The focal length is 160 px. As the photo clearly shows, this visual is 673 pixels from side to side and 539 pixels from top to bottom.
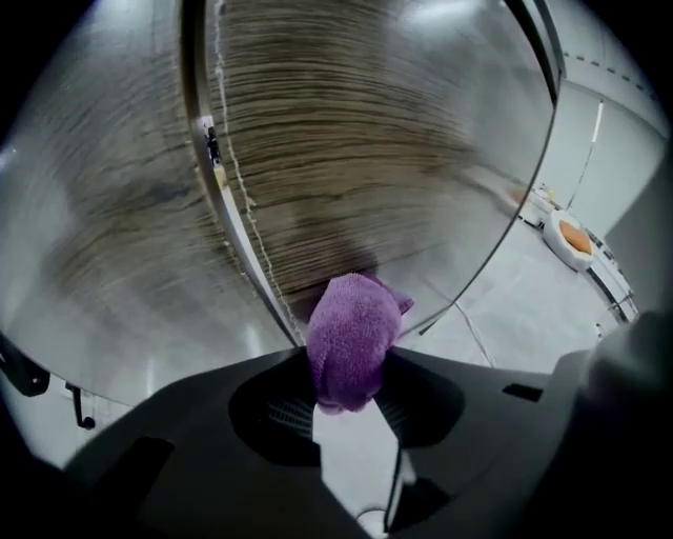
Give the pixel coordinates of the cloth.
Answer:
(352, 338)

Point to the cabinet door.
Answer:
(368, 138)

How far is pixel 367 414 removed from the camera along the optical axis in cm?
36.8

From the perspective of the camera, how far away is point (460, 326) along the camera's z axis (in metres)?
0.54

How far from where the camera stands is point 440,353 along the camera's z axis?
0.47 metres
